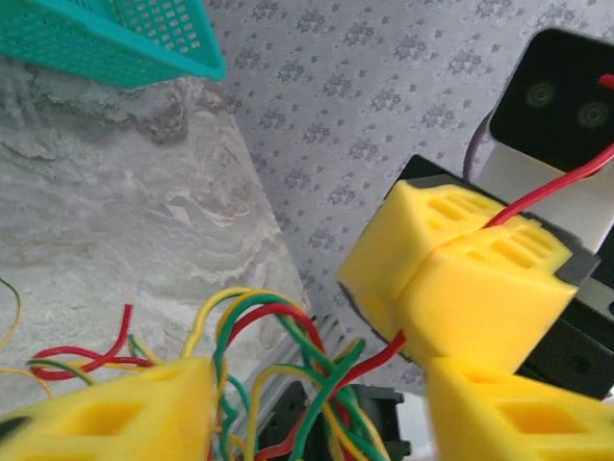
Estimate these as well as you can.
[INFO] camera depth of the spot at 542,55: 5.3 inches
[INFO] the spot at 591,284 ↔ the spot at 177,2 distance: 18.6 inches
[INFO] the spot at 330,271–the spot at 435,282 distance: 26.1 inches
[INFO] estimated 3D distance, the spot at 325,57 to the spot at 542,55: 23.3 inches
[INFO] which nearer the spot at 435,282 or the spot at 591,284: The spot at 435,282
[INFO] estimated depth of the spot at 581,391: 5.2 inches
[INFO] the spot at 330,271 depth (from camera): 29.2 inches
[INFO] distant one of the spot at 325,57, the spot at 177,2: The spot at 325,57
